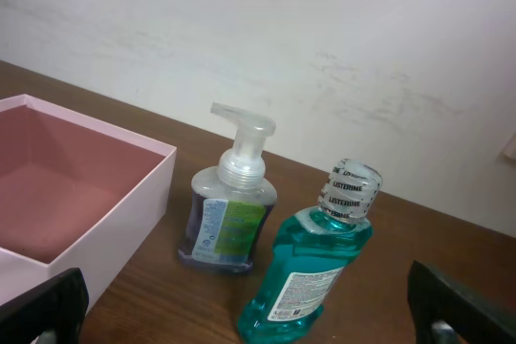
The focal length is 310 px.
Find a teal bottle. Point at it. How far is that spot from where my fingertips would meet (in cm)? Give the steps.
Where the fingertips would meet: pixel (234, 284), depth ≈ 9.5 cm
Teal bottle: pixel (324, 235), depth ≈ 19.8 cm
Forward = object depth − fingertip depth = 19.8 − 9.5 = 10.3 cm
Right of the fingertips ≈ 5.7 cm
Down from the fingertips ≈ 0.6 cm
Total distance = √(forward² + right² + down²) = √(10.3² + 5.7² + 0.6²) = 11.8 cm
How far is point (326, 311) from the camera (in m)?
0.313
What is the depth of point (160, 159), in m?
0.343
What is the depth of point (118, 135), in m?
0.346
